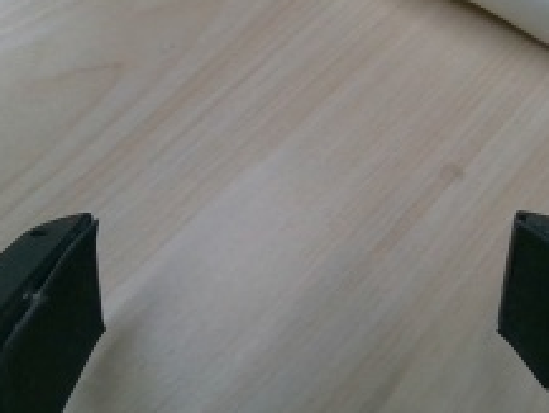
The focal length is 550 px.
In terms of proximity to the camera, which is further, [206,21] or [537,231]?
[206,21]

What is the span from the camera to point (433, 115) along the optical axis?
15.4 cm

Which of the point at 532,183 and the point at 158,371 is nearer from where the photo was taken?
the point at 158,371

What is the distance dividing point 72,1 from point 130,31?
0.02 m

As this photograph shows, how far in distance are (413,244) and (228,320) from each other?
48 mm

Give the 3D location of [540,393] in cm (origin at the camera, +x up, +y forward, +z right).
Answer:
(-4.0, 12.0, 5.7)

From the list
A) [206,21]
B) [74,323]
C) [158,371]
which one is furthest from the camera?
[206,21]

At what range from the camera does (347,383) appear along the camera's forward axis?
4.59 inches

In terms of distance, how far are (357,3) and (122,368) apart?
5.02 inches

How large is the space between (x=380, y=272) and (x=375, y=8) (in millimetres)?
88

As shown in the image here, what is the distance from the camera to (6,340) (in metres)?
0.06

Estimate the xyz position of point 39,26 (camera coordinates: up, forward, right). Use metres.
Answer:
(0.051, 0.154, -0.067)

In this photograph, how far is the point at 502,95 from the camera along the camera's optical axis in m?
0.16

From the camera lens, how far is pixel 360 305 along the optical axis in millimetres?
125

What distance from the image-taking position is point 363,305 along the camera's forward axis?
4.93 inches

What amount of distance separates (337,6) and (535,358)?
12.0 centimetres

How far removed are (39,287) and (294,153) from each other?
0.273 ft

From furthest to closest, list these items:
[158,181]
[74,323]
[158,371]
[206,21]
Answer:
[206,21] > [158,181] > [158,371] > [74,323]

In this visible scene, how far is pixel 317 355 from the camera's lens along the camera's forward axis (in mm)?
118

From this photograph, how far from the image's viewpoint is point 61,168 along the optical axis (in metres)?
0.13

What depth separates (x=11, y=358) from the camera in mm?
64

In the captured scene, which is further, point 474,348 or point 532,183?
point 532,183

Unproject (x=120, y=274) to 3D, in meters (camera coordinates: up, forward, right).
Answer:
(-0.016, 0.123, -0.035)
